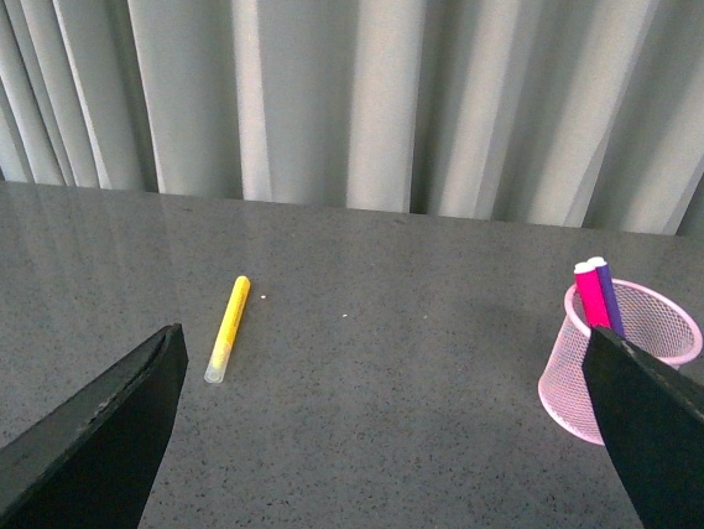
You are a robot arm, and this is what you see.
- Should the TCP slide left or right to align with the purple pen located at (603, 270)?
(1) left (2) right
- 2
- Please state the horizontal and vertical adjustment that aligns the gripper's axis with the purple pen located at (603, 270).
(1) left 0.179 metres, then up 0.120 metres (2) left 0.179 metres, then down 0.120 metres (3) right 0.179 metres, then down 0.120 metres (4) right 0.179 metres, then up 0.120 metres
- 3
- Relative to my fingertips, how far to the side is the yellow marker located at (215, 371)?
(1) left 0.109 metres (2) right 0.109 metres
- 1
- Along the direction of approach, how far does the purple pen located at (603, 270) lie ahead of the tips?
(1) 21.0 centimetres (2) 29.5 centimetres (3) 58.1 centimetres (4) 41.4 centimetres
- 1
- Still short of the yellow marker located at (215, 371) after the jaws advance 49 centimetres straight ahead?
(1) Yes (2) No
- 2
